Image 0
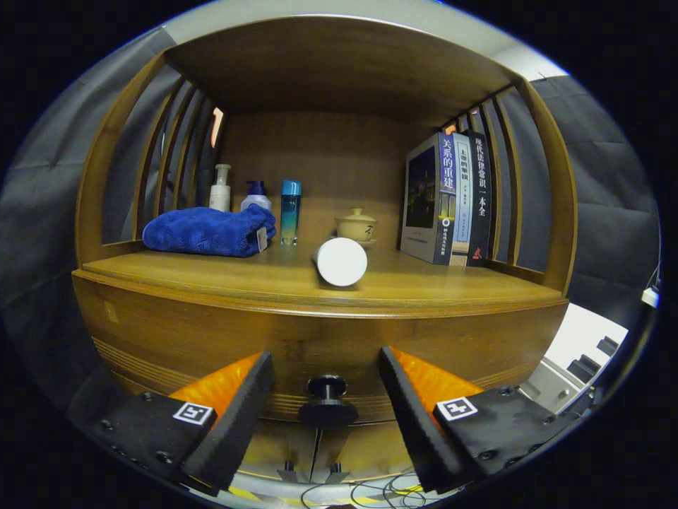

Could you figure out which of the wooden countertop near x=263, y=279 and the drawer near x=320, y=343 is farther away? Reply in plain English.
The wooden countertop is the farther one.
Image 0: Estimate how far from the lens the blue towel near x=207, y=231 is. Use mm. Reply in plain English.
It's 253 millimeters away.
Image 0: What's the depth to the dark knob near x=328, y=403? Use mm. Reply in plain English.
It's about 107 millimeters away.
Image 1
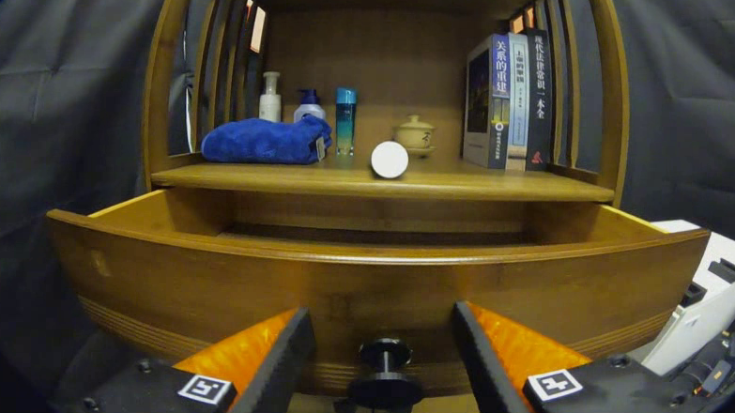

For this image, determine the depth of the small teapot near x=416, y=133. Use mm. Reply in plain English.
I'd say 538 millimeters.
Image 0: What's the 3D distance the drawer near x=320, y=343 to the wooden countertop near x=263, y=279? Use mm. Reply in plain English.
Around 81 millimeters, point to point.
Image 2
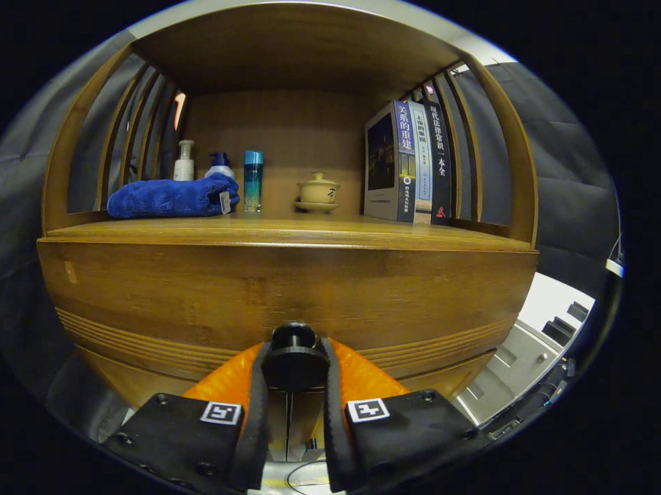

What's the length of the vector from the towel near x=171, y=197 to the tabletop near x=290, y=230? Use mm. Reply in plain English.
It comes to 189 millimeters.
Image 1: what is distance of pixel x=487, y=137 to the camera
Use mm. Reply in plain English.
Somewhere near 453 millimeters.
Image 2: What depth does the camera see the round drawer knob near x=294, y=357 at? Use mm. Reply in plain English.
Its depth is about 104 millimeters.
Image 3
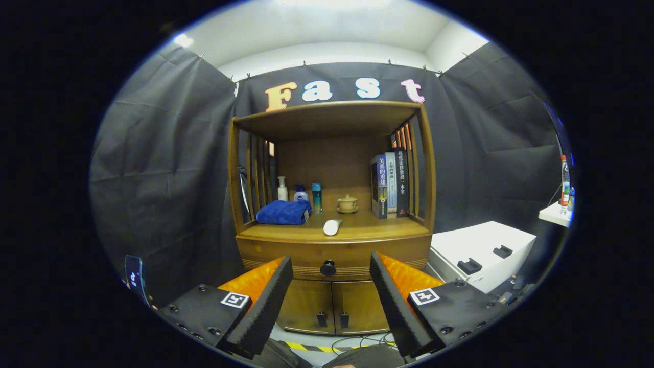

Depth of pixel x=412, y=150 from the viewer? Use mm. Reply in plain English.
The depth is 496 millimeters.
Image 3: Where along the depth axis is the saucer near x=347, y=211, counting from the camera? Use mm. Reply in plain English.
Roughly 687 millimeters.
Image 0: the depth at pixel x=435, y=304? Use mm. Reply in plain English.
Roughly 159 millimeters.
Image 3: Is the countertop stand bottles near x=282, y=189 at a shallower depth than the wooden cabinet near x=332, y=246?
no
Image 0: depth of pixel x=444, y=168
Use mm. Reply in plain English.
Somewhere near 322 millimeters.
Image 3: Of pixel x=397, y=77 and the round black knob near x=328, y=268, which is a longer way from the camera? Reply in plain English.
The more distant is pixel x=397, y=77.
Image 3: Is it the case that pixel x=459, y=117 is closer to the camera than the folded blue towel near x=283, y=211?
no
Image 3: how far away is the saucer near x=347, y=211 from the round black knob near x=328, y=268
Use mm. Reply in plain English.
Looks like 350 millimeters.
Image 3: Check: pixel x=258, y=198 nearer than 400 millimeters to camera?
no
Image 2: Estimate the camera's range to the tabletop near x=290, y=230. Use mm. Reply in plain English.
Around 146 millimeters.
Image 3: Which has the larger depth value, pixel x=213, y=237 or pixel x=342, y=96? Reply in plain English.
Farther: pixel x=342, y=96
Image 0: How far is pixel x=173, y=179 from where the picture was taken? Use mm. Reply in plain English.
Somewhere near 307 millimeters.
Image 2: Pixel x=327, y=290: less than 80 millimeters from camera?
no
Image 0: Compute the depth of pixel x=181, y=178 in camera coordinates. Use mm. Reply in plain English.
Looks like 330 millimeters.
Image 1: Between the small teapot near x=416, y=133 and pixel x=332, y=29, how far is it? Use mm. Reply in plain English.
Around 352 millimeters, point to point.
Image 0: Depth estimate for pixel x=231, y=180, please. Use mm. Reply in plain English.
487 millimeters from the camera.
